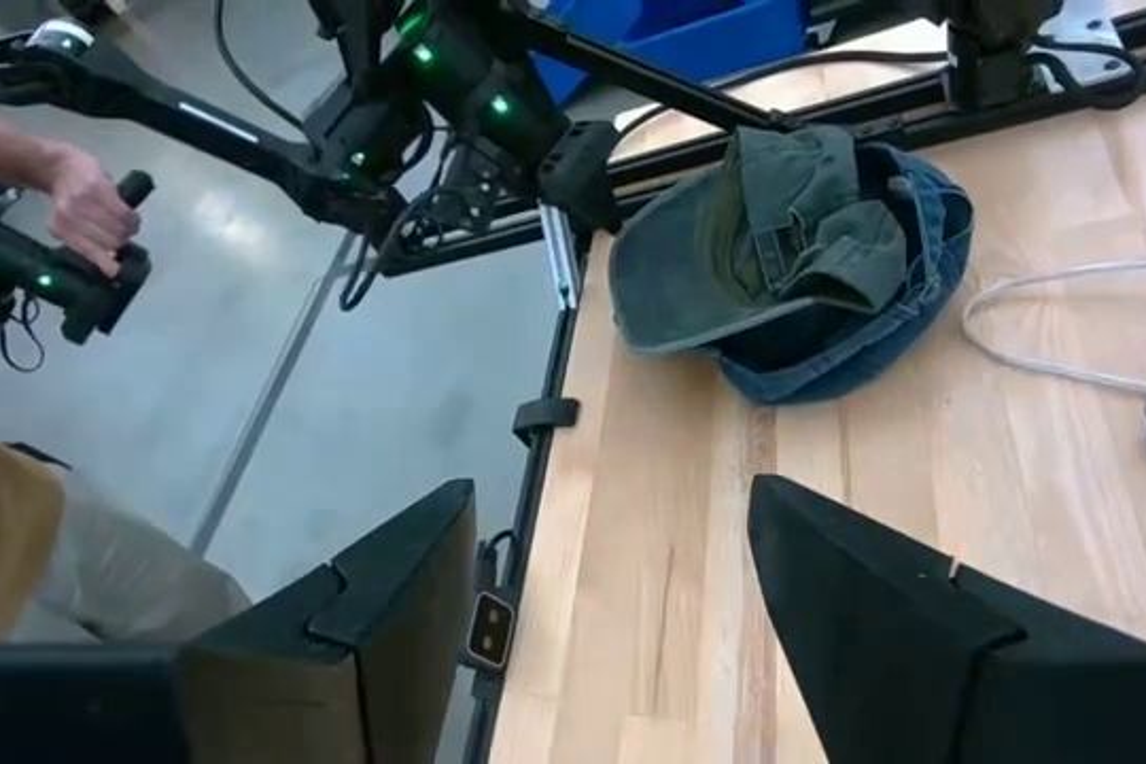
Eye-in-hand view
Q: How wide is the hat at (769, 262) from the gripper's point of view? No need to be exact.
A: 20 cm.
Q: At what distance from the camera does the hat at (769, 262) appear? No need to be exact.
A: 51 cm.
